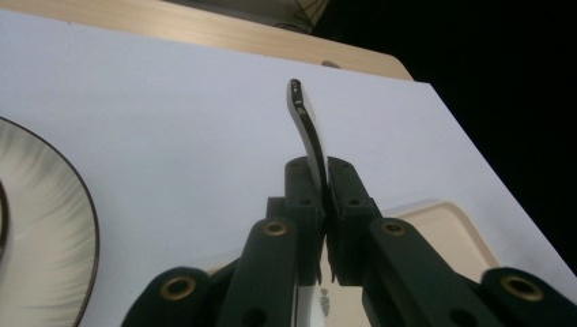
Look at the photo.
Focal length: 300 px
At what distance from the camera does the spoon handle @ column 308, row 126 appear (cm)? A rough figure will do.
Answer:
about 9 centimeters
At what distance from the camera does the surface at column 283, row 101 appear (cm)? A rough figure will do.
Answer:
about 34 centimeters
At what distance from the camera does the surface at column 478, row 162 appear (cm)? A rough figure will do.
Answer:
about 51 centimeters
